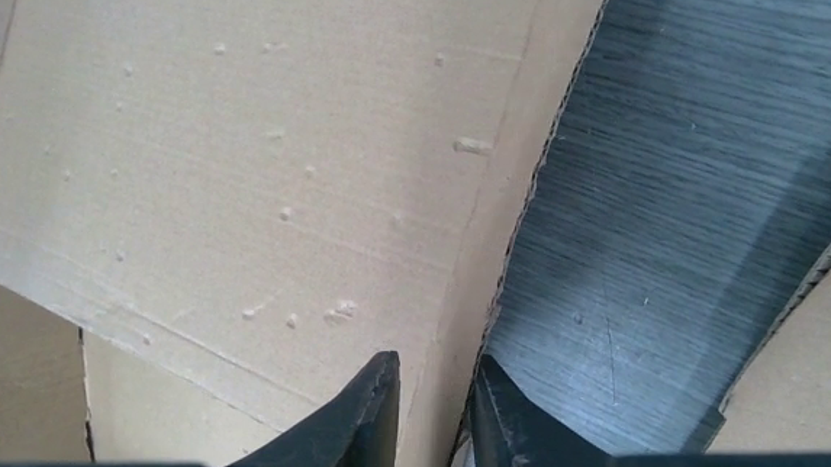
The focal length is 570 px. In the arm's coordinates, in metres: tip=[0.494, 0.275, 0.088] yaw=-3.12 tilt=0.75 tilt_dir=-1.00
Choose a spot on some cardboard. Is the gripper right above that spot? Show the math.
Cardboard: at (827, 383)
Where the gripper would land: (475, 326)
Error right in the image: about 0.096 m
Error up in the image: about -0.009 m
Image right, in the arm's axes = (cos(yaw), sin(yaw)) = (cos(-3.12), sin(-3.12)) = (-1.000, -0.022)
Image up, in the arm's axes = (-sin(yaw), cos(yaw)) = (0.022, -1.000)
Move = error right * image right + error up * image up = 0.096 * (-1.000, -0.022) + (-0.009) * (0.022, -1.000) = (-0.096, 0.007) m
Target = tip + move = (0.494, 0.275) + (-0.096, 0.007) = (0.398, 0.282) m
Distance to move = sqrt((-0.096)^2 + 0.007^2) = 0.096 m
Lined up (within 0.02 m)? 0.096 >= 0.02, so no
